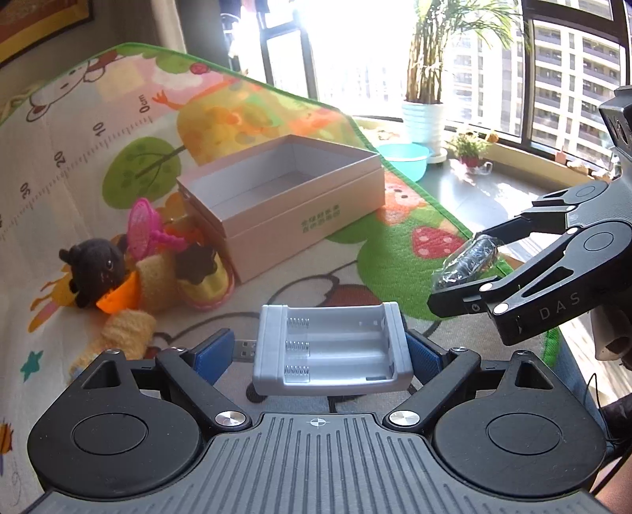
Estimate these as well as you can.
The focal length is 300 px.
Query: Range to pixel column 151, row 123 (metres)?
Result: ~0.465m.
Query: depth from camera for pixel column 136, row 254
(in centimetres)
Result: ~33.4cm.
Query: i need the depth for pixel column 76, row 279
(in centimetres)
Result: ~25.3cm.
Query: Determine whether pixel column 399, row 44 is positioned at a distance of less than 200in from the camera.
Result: Yes.
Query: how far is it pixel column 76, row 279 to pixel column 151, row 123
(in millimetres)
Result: ~361mm.
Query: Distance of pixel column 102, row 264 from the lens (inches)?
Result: ~10.0in.
